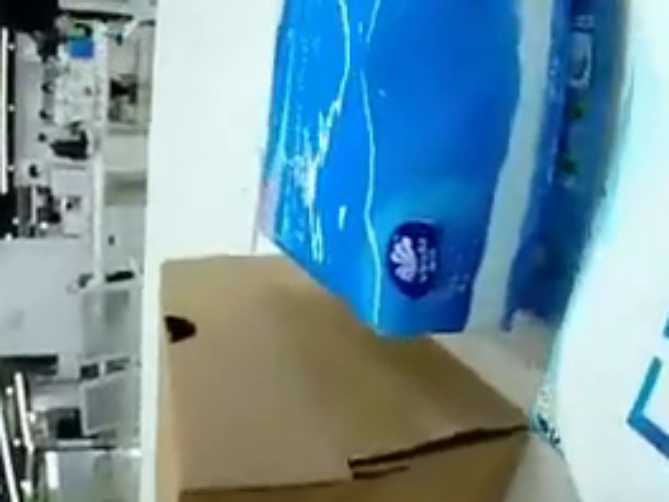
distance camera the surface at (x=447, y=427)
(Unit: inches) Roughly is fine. 6 in.
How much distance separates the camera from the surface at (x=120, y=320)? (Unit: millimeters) 2810 mm.
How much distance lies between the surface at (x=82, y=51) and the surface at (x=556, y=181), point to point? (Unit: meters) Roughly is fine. 5.84 m.
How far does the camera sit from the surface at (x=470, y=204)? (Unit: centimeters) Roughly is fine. 13 cm.
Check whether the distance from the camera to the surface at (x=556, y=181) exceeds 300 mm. No.
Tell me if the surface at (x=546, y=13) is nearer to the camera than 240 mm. Yes.
